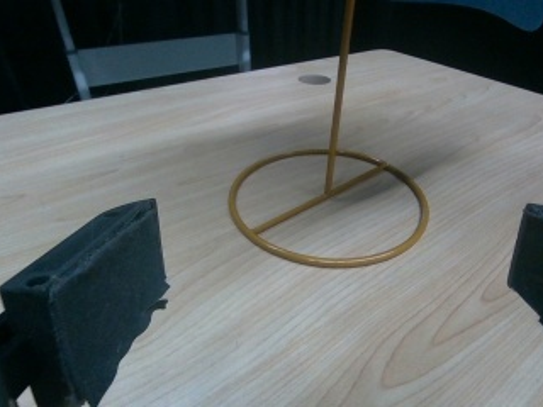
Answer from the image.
How far does the spot at 211,345 lie from the point of view of this shot in cm? Number only.

19.3

Need to know the nearer one: the spot at 307,46 or the spot at 243,133.

spot at 243,133

Compared with the spot at 341,348, is the spot at 182,292 closer to the camera? (yes/no)

no

The spot at 455,292 — depth in cm? Number only.

21.4

Could you estimate how far the spot at 459,24 is from the camera in cm? Number only.

123.6

Distance from the spot at 341,348 to the spot at 307,46 in cm? Number only.

251.5

Calculate the distance from the spot at 243,133 to the spot at 182,292. [cm] Number only.

22.1

